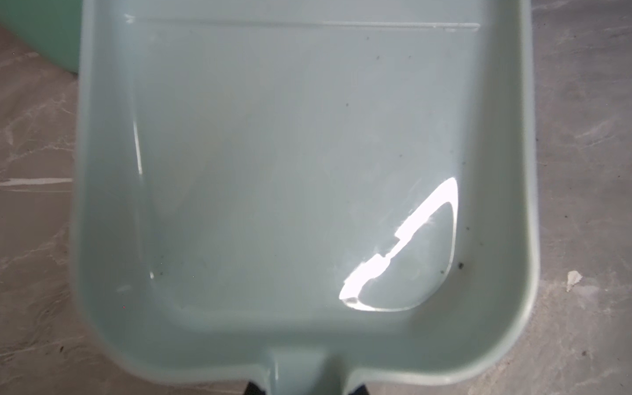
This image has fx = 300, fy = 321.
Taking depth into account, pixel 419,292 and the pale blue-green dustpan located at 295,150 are 6 centimeters apart.
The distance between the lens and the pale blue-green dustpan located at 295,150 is 10 centimeters.
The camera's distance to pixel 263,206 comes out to 10 centimeters.
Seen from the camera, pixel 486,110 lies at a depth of 10 centimeters.
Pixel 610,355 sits 17 centimeters from the camera.
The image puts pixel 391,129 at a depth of 10 centimeters.
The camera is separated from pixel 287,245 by 10 centimeters.
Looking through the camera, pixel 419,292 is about 10 centimeters away.
